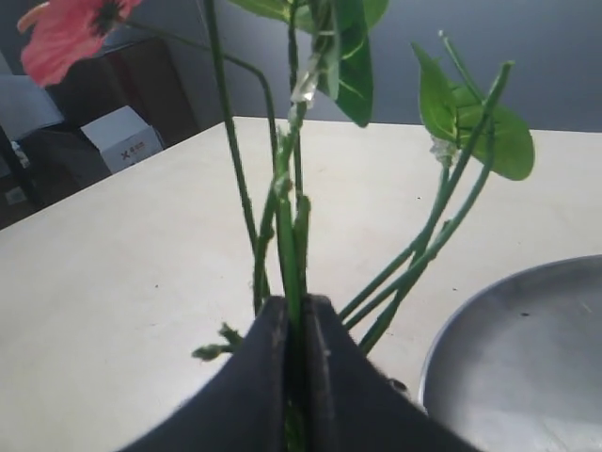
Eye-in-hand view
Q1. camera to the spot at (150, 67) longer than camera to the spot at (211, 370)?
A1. Yes

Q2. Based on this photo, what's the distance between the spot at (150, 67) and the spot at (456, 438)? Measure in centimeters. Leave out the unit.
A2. 194.0

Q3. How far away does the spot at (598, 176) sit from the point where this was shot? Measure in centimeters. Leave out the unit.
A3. 45.5

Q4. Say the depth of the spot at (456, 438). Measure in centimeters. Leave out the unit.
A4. 6.3

